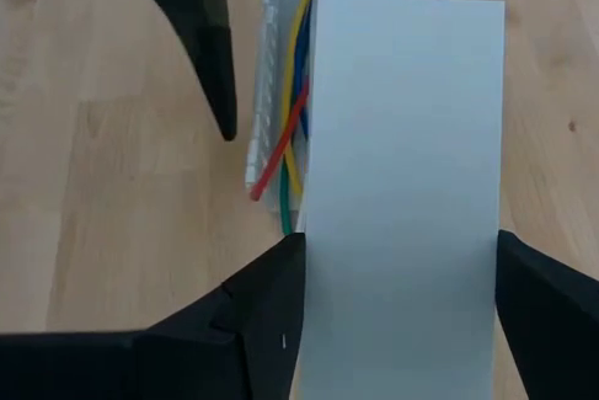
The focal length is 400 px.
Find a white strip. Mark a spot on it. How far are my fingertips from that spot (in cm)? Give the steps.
Where the fingertips would meet: pixel (393, 248), depth ≈ 10.9 cm
White strip: pixel (400, 198), depth ≈ 10.2 cm
Ahead = object depth − fingertip depth = 10.2 − 10.9 = -0.7 cm
Right of the fingertips ≈ 0.1 cm
Down from the fingertips ≈ -1.4 cm
Straight-line distance = √(ahead² + right² + down²) = √((-0.7)² + 0.1² + (-1.4)²) = 1.6 cm
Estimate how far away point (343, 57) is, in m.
0.106
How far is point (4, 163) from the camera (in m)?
0.244
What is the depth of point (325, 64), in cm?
10.6
